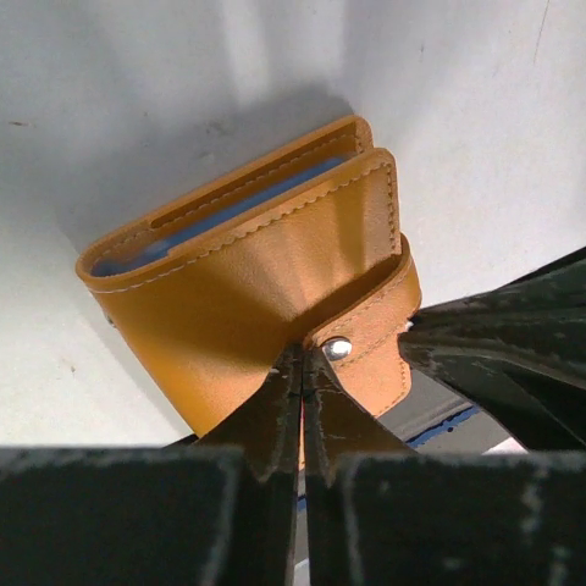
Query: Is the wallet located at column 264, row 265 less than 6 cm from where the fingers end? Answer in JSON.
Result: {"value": true}
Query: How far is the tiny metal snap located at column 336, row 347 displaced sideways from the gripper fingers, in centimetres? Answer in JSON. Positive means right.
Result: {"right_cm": 0.9}
